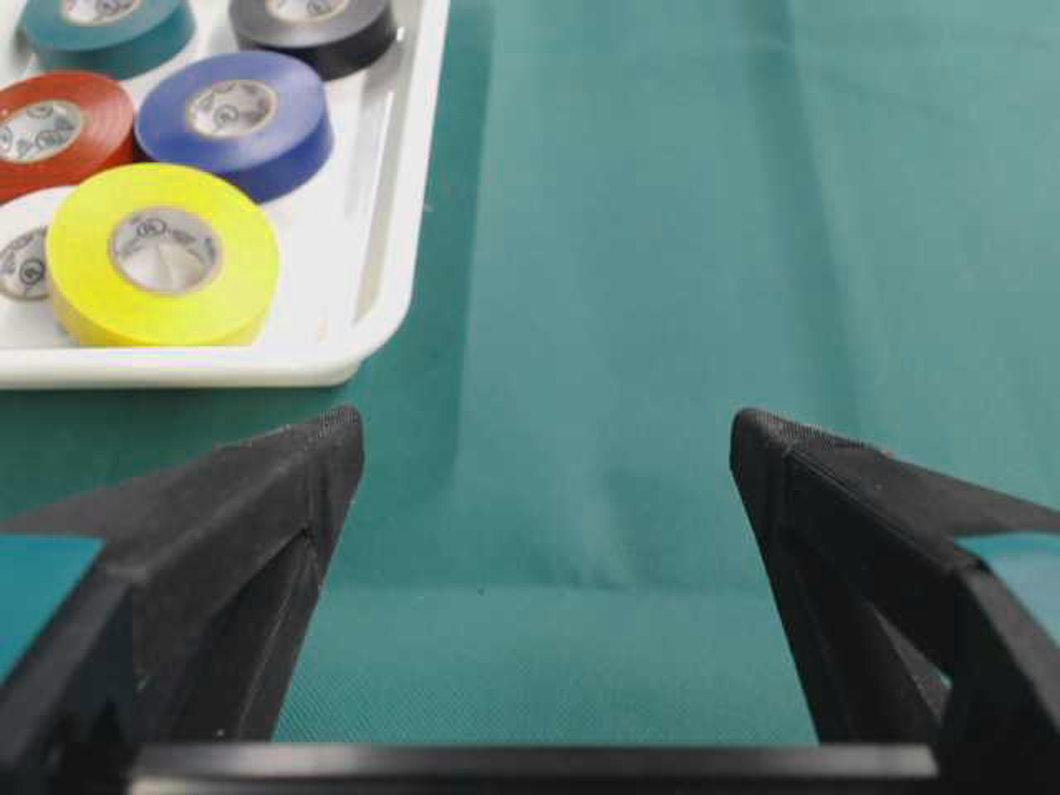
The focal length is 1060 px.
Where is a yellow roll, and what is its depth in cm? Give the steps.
Position in the image: (163, 257)
Edge pixels: (48, 255), (277, 255)
Apparent size = 277 − 48 = 229 px
Physical size ≈ 7.3 cm
Depth = focal length × physical size ÷ apparent size = 1060 × 7.3 ÷ 229 = 33.8 cm
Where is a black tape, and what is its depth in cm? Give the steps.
Position in the image: (340, 42)
Edge pixels: (237, 39), (393, 39)
Apparent size = 393 − 237 = 156 px
Physical size ≈ 6.6 cm
Depth = focal length × physical size ÷ apparent size = 1060 × 6.6 ÷ 156 = 44.8 cm
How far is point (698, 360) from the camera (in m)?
0.355
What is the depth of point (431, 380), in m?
0.356
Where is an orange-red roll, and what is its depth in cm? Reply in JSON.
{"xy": [63, 120], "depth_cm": 41.6}
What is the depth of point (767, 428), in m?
0.149
